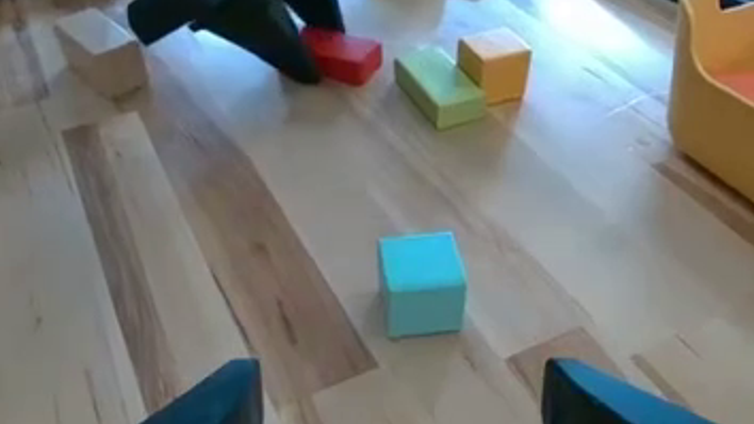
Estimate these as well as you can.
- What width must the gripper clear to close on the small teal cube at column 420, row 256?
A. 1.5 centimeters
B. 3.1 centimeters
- B
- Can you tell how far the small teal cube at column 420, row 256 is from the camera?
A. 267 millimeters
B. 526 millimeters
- A
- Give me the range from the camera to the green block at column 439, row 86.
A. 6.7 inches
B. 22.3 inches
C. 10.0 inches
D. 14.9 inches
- D
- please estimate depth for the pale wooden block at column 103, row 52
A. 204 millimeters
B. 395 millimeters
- B
